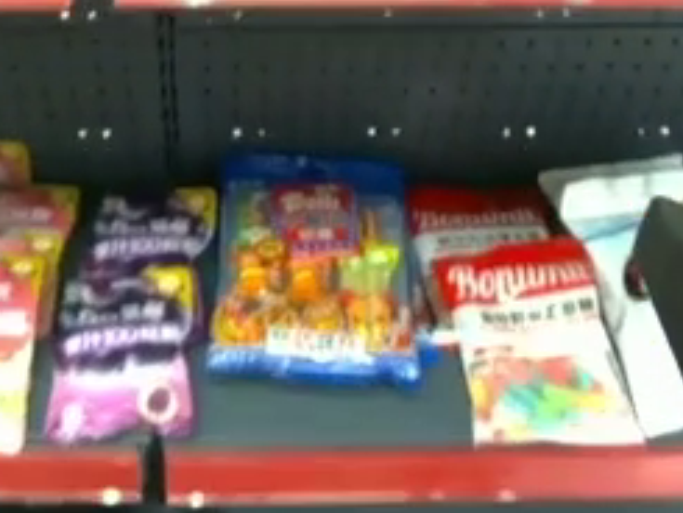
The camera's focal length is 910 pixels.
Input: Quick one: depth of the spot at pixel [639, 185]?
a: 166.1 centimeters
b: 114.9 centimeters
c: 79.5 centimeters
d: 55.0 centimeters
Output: c
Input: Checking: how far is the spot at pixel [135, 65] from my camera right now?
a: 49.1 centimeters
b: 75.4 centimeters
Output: b
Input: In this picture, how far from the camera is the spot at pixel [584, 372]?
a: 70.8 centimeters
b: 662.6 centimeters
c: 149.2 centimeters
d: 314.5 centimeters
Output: a
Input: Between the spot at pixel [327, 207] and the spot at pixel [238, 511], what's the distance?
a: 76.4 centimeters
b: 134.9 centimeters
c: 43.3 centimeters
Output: c
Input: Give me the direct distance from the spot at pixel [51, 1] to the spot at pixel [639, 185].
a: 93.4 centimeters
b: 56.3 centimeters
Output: b
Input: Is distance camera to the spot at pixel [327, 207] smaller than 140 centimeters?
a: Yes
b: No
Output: a
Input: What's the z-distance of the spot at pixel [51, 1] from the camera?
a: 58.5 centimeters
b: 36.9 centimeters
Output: b
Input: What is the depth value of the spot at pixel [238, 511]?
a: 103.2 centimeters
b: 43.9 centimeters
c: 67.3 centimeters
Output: a
